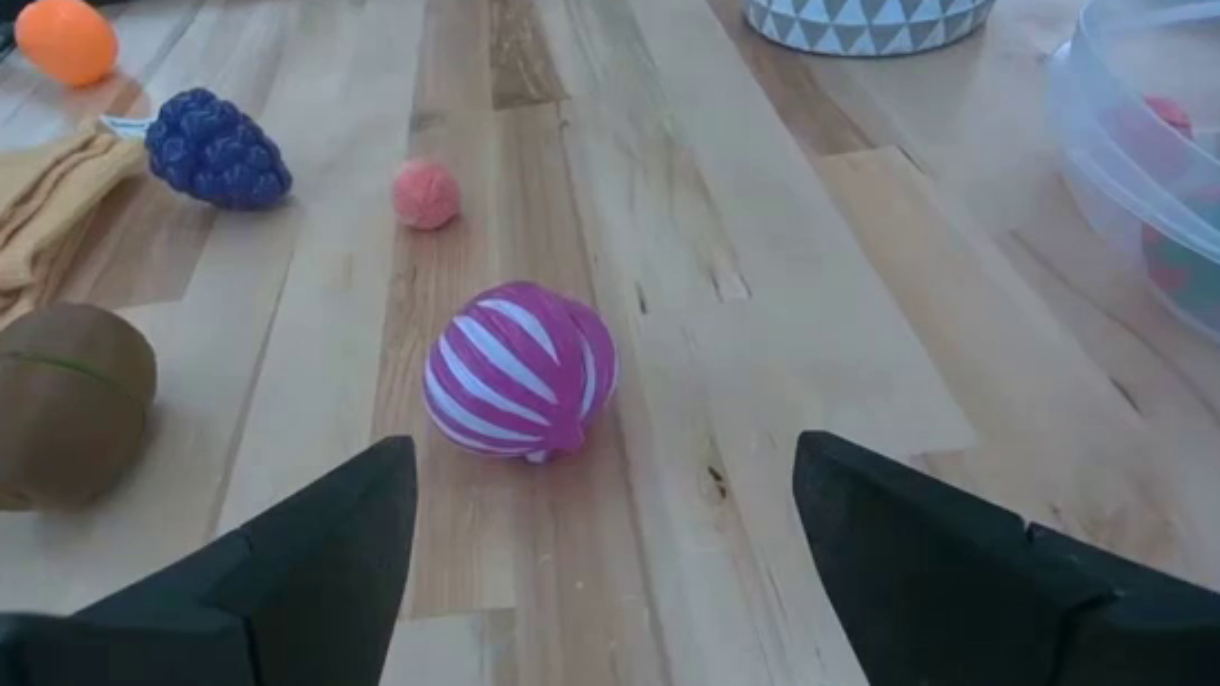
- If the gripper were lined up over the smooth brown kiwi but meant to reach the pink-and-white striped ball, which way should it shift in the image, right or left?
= right
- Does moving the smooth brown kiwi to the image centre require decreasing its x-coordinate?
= no
